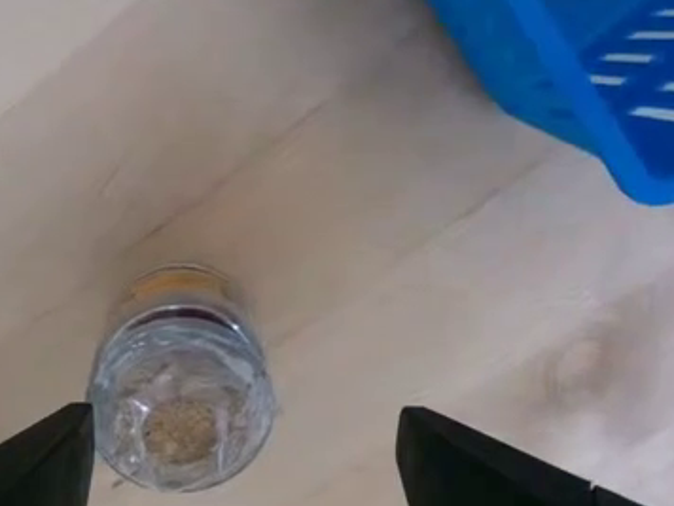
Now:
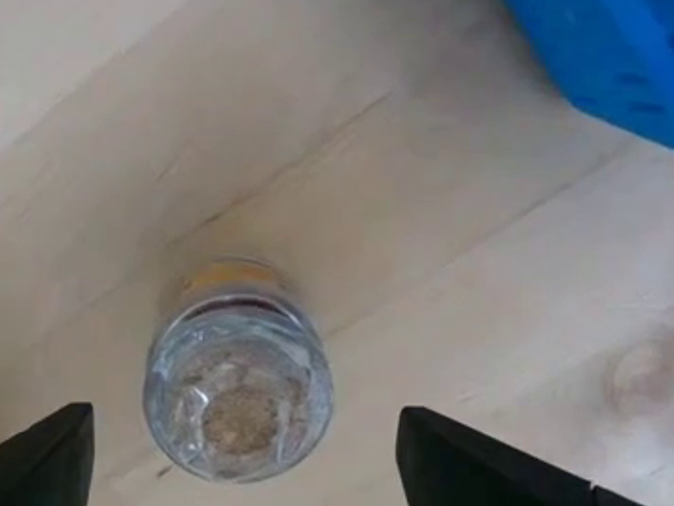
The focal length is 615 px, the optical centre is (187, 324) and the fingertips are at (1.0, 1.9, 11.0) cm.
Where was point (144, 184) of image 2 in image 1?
[91, 194]
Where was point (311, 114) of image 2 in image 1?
[253, 121]
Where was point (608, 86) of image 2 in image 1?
[530, 93]
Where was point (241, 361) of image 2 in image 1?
[179, 372]
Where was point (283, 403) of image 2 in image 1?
[221, 412]
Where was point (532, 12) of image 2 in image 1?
[459, 21]
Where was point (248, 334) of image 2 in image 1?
[188, 345]
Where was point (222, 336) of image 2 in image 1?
[162, 347]
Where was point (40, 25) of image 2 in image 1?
out of view
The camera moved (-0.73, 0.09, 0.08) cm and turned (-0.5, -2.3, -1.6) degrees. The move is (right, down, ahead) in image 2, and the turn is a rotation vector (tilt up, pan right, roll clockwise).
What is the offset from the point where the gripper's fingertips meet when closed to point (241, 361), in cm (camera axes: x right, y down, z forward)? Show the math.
Same point in image 1: (179, 372)
Lens distortion: small
With the camera's turn undone = (179, 372) rotated by (0.5, 2.3, 1.6) degrees = (202, 367)
Shift in x = 202 − 241 = -39 px
Pixels from centre = 202 − 187 = 15 px
Depth = (focal length × move right − pixels from centre × move ahead) ÷ shift = (615 × (-0.73) − 15 × 0.08) ÷ (-39) = (-448.95 − 1.2) ÷ (-39) = -450.15 ÷ (-39) = 11.5 cm
Right of the camera = (x − centre x) × depth ÷ focal length = (241 − 187) × 11.5 ÷ 615 = 1.0 cm
Down from the camera = (y − centre y) × depth ÷ focal length = (361 − 324) × 11.5 ÷ 615 = 0.7 cm
Offset = (right, down, depth) − fingertips = (1.0, 0.7, 11.5) − (1.0, 1.9, 11.0) = (0.0, -1.2, 0.5) cm
Between the fingers? maybe
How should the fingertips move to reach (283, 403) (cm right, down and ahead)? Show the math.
Same point in image 1: (221, 412)
Lens distortion: small
With the camera's turn undone = (221, 412) rotated by (0.5, 2.3, 1.6) degrees = (243, 408)
Shift in x = 243 − 283 = -40 px
Pixels from centre = 243 − 187 = 56 px
Depth = (focal length × move right − pixels from centre × move ahead) ÷ shift = (615 × (-0.73) − 56 × 0.08) ÷ (-40) = (-448.95 − 4.48) ÷ (-40) = -453.43 ÷ (-40) = 11.3 cm
Right of the camera = (x − centre x) × depth ÷ focal length = (283 − 187) × 11.3 ÷ 615 = 1.8 cm
Down from the camera = (y − centre y) × depth ÷ focal length = (403 − 324) × 11.3 ÷ 615 = 1.5 cm
Offset = (right, down, depth) − fingertips = (1.8, 1.5, 11.3) − (1.0, 1.9, 11.0) = (0.8, -0.4, 0.3) cm
Between the fingers? yes
